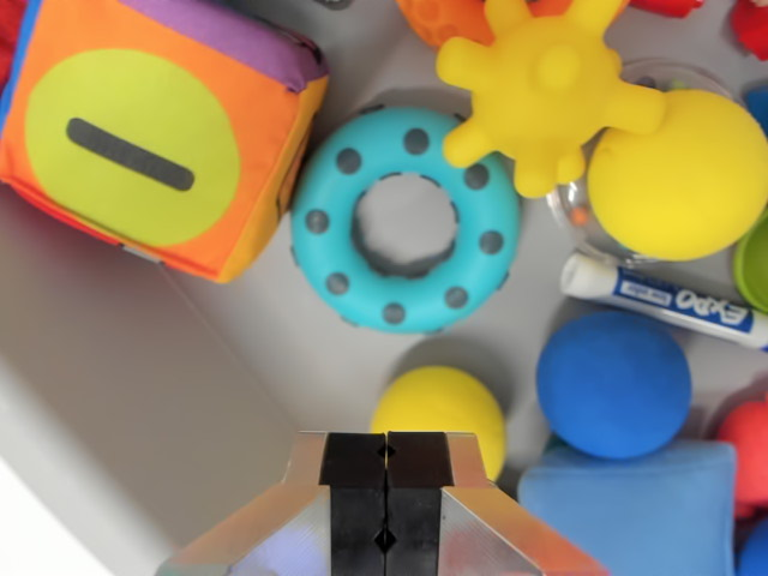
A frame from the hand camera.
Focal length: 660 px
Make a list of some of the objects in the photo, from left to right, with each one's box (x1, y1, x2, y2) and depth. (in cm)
teal ring with dots: [292, 108, 520, 334]; 24.4 cm
yellow ball: [371, 366, 505, 480]; 25.6 cm
yellow knobbed toy: [437, 0, 665, 197]; 18.9 cm
light blue block: [520, 440, 736, 576]; 26.8 cm
blue ball: [538, 312, 691, 458]; 24.3 cm
yellow ball: [588, 90, 768, 260]; 21.4 cm

